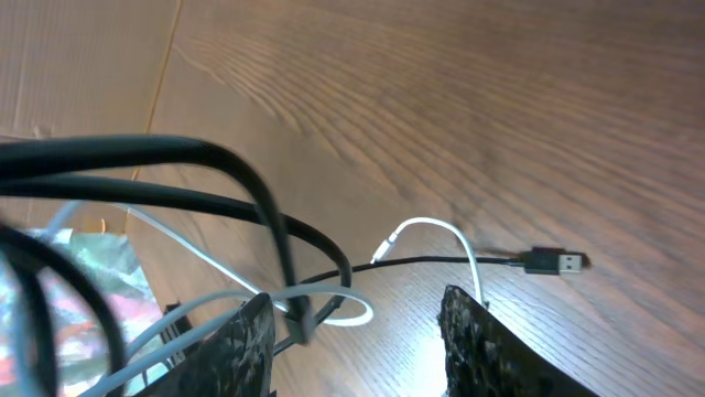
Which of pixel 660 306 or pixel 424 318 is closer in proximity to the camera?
pixel 660 306

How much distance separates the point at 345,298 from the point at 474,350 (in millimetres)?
307

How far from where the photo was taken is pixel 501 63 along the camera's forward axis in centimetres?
27.6

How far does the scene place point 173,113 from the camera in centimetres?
71.3

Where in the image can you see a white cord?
[459,234]

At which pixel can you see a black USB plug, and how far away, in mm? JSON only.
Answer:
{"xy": [556, 261], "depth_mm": 239}

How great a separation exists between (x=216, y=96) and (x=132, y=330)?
83.8 cm

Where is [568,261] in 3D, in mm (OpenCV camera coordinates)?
(146, 43, 235)

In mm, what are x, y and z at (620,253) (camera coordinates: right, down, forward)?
(167, 34, 217)

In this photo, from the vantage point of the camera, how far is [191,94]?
66.6cm

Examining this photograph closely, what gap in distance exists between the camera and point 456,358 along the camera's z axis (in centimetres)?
8.4

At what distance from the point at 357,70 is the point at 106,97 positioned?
2.054ft

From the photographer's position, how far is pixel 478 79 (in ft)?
0.943

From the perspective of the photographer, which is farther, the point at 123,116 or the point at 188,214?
the point at 123,116

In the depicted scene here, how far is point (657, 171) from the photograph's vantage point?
209 mm

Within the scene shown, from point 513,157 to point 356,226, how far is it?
0.537ft

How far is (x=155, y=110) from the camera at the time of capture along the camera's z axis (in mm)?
783

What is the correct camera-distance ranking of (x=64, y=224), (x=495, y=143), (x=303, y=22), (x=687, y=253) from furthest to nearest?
(x=64, y=224) → (x=303, y=22) → (x=495, y=143) → (x=687, y=253)

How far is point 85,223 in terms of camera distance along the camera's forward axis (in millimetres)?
826
